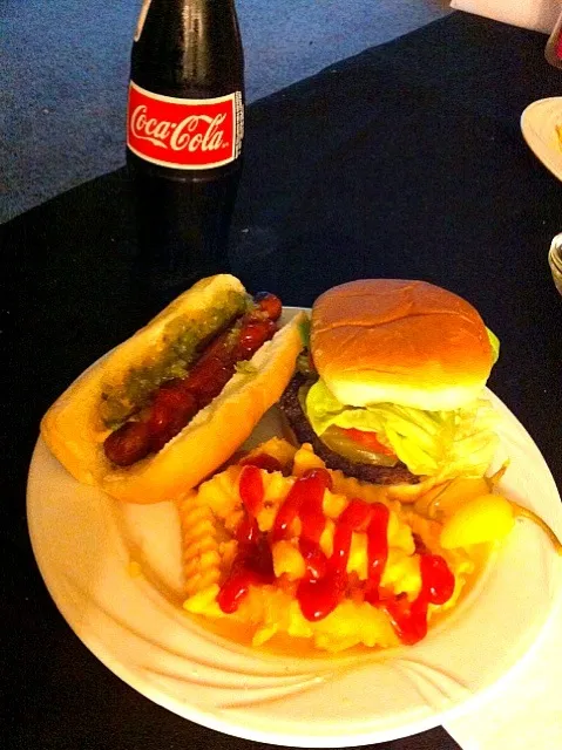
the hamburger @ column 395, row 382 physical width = 10.4 centimeters
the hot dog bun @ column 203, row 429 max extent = 13.4 centimeters
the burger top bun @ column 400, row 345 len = 8.8 centimeters
